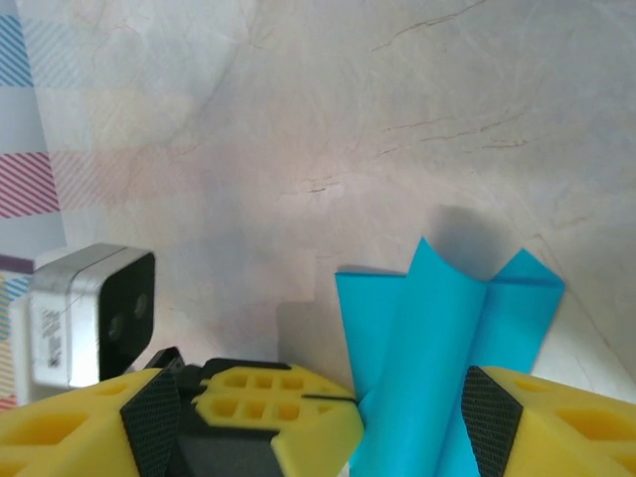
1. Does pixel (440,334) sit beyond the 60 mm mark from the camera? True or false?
true
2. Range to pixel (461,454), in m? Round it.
0.13 m
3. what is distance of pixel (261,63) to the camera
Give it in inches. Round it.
6 in
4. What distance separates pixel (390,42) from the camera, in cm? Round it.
12 cm
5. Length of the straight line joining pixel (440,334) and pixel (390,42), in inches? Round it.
4 in
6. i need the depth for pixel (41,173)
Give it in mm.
552 mm
